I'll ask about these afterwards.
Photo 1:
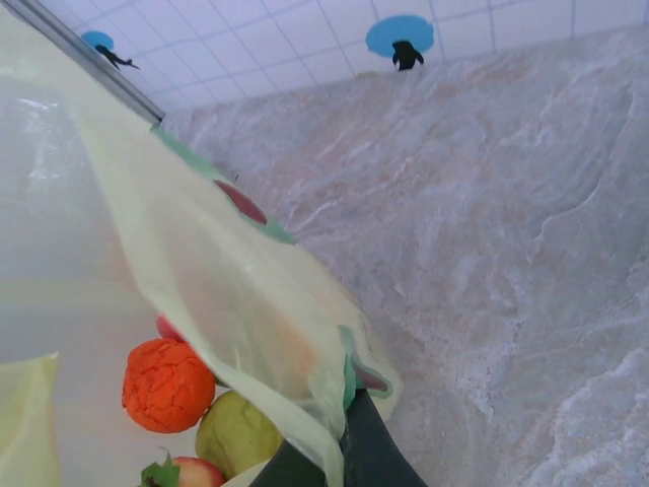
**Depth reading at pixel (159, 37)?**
628 millimeters.

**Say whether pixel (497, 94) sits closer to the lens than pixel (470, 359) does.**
No.

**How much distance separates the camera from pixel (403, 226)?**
392 millimeters.

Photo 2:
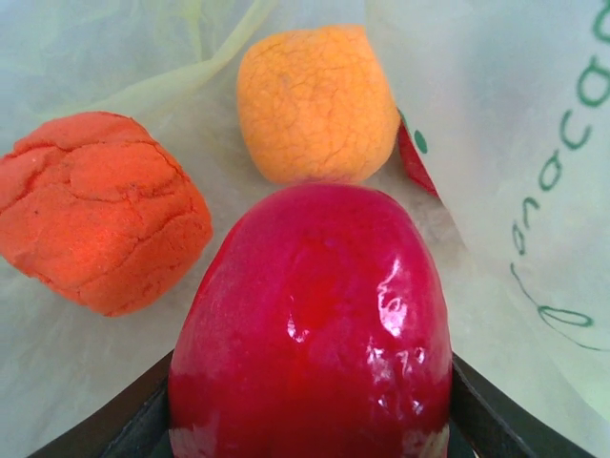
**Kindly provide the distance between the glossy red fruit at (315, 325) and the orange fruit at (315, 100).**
88 millimeters.

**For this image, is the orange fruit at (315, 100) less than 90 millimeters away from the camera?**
No.

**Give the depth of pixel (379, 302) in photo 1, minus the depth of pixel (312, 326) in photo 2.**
302 millimeters.

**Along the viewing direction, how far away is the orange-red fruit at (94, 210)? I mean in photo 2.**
99 millimeters.

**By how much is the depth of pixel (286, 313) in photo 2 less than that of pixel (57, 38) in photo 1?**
608 millimeters.

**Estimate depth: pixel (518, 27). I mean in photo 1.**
429 millimeters.

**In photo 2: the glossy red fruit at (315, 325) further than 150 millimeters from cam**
No.

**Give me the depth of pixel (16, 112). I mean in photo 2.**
150 millimeters.

